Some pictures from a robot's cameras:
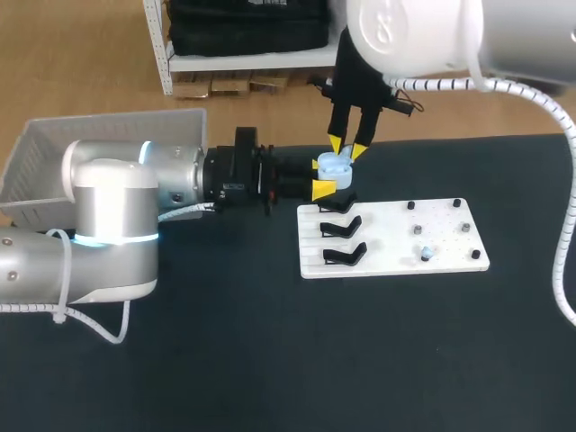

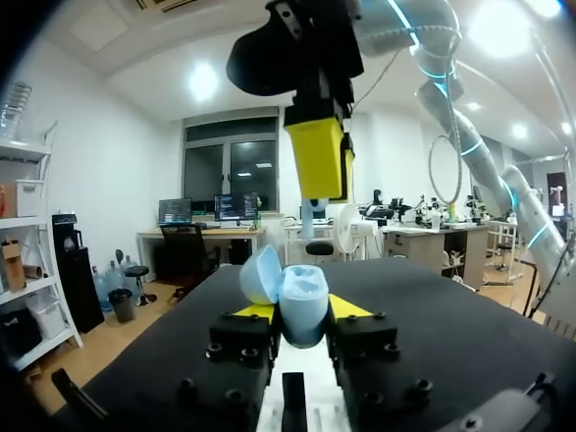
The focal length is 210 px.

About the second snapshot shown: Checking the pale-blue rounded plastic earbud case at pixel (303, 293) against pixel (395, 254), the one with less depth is the pale-blue rounded plastic earbud case at pixel (303, 293).
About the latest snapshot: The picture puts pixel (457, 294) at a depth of 0.31 metres.
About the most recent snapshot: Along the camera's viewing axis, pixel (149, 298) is 1.71 metres out.
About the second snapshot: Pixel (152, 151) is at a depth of 2.37 metres.
